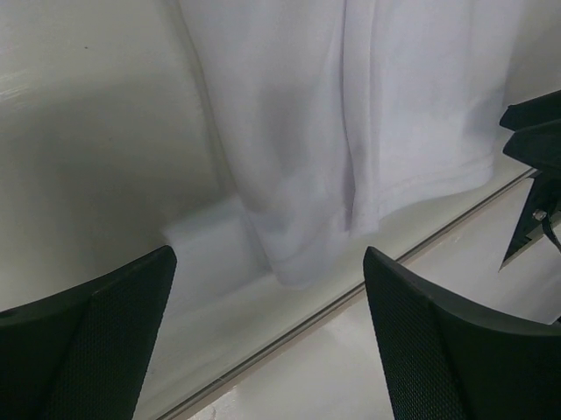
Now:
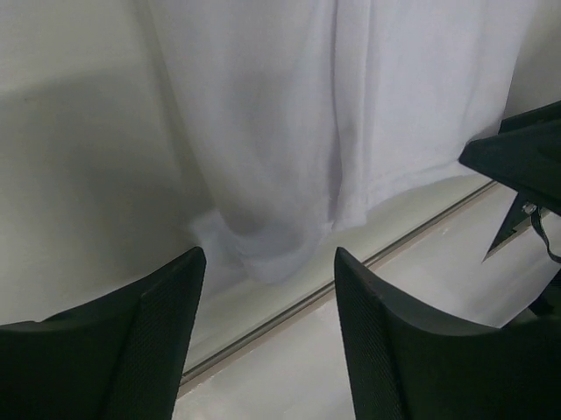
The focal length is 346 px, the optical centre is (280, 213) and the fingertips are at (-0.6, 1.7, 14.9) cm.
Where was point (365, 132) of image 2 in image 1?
[373, 147]
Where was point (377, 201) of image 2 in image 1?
[388, 211]
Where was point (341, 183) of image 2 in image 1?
[355, 194]
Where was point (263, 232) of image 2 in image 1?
[288, 237]
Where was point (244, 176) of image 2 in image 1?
[271, 184]
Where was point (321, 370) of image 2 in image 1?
[338, 384]
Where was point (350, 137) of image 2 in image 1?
[360, 153]
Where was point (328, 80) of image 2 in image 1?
[338, 103]
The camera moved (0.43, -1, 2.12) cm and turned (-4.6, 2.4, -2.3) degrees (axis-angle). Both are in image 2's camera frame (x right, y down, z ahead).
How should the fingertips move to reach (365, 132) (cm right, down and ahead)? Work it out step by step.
In image 1: (373, 147)
Lens distortion: small
With the camera's turn undone = (373, 147) rotated by (4.6, -2.4, 2.3) degrees = (362, 122)
Parallax in y = 122 - 132 = -10 px
Pixels from centre = 122 - 213 = -91 px
Depth = (focal length * move down - pixels from centre * move ahead) / parallax = (346 * (-1) - (-91) * 2.12) / (-10) = (-346 - (-192.92)) / (-10) = -153.08 / (-10) = 15.3 cm
Right of the camera = (x - centre x) * depth / focal length = (365 - 280) * 15.3 / 346 = 3.8 cm
Down from the camera = (y - centre y) * depth / focal length = (132 - 213) * 15.3 / 346 = -3.6 cm
Offset = (right, down, depth) - fingertips = (3.8, -3.6, 15.3) - (-0.6, 1.7, 14.9) = (4.4, -5.3, 0.4) cm
Between the fingers? no
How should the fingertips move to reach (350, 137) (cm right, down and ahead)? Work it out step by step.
In image 1: (360, 153)
Lens distortion: small, but there's too little parallax to triangulate reliably
Depth by eye: about 14.9 cm
Right of the camera = (x - centre x) * depth / focal length = (350 - 280) * 14.9 / 346 = 3.0 cm
Down from the camera = (y - centre y) * depth / focal length = (137 - 213) * 14.9 / 346 = -3.3 cm
Offset = (right, down, depth) - fingertips = (3.0, -3.3, 14.9) - (-0.6, 1.7, 14.9) = (3.6, -5.0, 0.0) cm
Between the fingers? no
